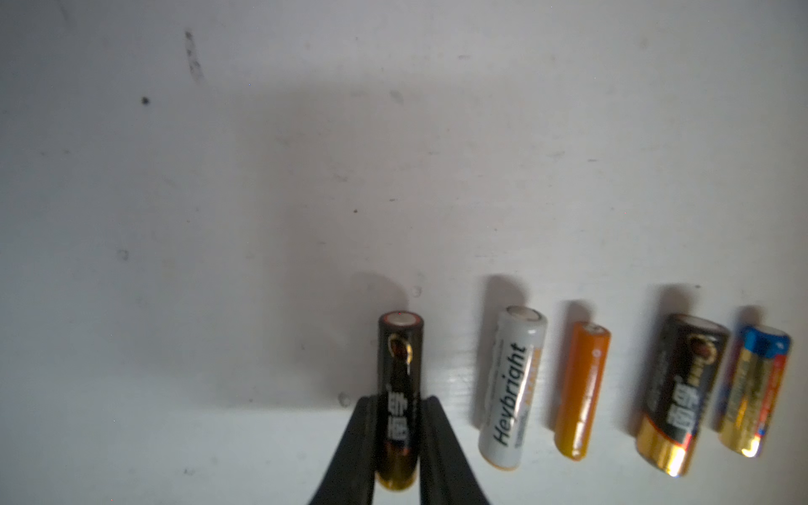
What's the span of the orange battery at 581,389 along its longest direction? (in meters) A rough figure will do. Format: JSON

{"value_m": 0.05}

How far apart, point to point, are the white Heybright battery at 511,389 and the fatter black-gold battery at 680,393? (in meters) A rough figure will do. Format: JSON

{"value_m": 0.06}

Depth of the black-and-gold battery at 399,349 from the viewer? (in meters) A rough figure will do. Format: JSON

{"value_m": 0.08}

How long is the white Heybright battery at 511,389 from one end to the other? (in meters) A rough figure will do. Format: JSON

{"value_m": 0.05}

